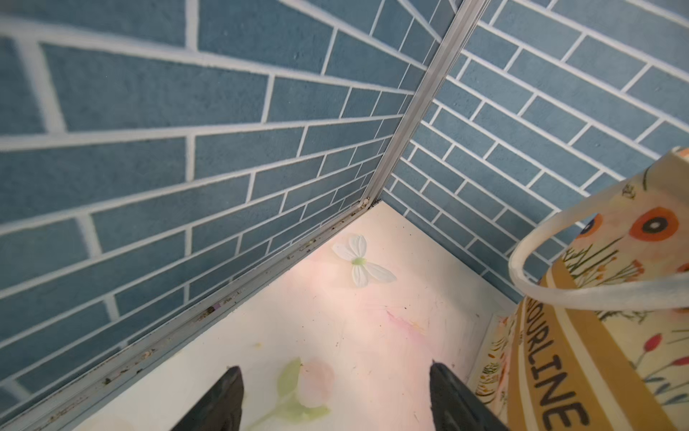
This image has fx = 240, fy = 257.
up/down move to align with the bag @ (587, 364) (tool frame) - Down 2.9 inches.
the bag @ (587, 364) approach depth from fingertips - 2.2 inches.
